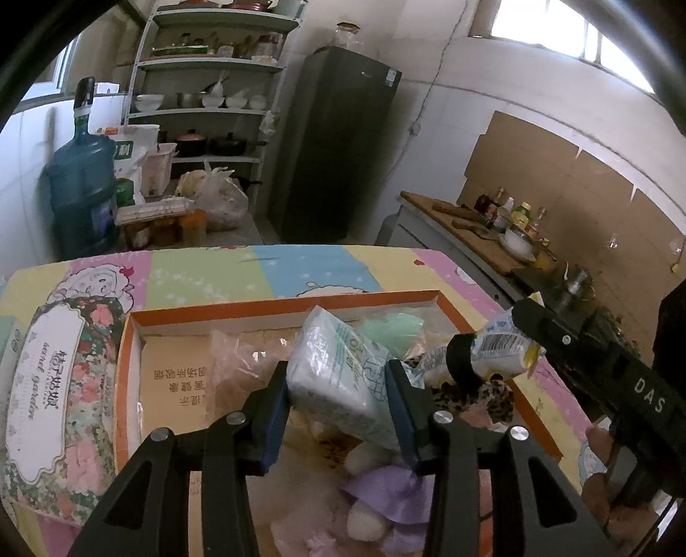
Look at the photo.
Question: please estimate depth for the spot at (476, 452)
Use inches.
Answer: ~2.5 in

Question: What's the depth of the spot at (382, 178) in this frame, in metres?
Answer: ~1.865 m

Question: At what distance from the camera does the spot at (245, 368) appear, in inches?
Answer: ~5.2 in

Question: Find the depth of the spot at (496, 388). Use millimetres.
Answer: ~162 mm

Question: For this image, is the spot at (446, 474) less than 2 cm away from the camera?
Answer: no

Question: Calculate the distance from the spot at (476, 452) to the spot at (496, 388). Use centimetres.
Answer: ~12.5 cm

